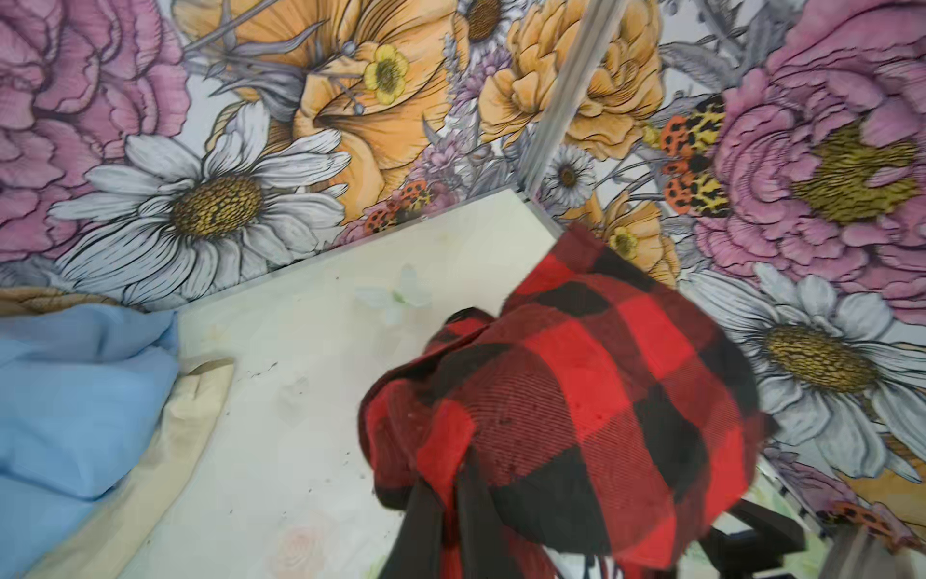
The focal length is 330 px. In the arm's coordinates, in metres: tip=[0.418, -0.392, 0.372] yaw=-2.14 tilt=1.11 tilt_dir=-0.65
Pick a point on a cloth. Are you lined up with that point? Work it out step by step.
Cloth: pixel (98, 551)
Going straight down, the gripper lands at: (397, 518)
Gap right in the image ≈ -0.271 m
Gap up in the image ≈ -0.024 m
Image right, in the arm's axes = (cos(yaw), sin(yaw)) = (cos(-2.14), sin(-2.14)) = (-0.539, -0.842)
Image up, in the arm's axes = (-sin(yaw), cos(yaw)) = (0.842, -0.539)
Move = gap right × image right + gap up × image up = -0.271 × (-0.539, -0.842) + (-0.024) × (0.842, -0.539) = (0.126, 0.241) m
New position = tip + move = (0.418, -0.392) + (0.126, 0.241) = (0.544, -0.151) m
Distance to move = √(0.126² + 0.241²) = 0.272 m
Lined up (within 0.02 m)? 0.272 ≥ 0.02, so no
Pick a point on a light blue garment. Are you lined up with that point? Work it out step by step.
Light blue garment: pixel (75, 358)
Going straight down, the gripper lands at: (397, 518)
Gap right in the image ≈ -0.335 m
Gap up in the image ≈ 0.121 m
Image right, in the arm's axes = (cos(yaw), sin(yaw)) = (cos(-2.14), sin(-2.14)) = (-0.539, -0.842)
Image up, in the arm's axes = (-sin(yaw), cos(yaw)) = (0.842, -0.539)
Move = gap right × image right + gap up × image up = -0.335 × (-0.539, -0.842) + 0.121 × (0.842, -0.539) = (0.282, 0.217) m
New position = tip + move = (0.418, -0.392) + (0.282, 0.217) = (0.700, -0.175) m
Distance to move = √(0.282² + 0.217²) = 0.356 m
Lined up (within 0.02 m)? 0.356 ≥ 0.02, so no
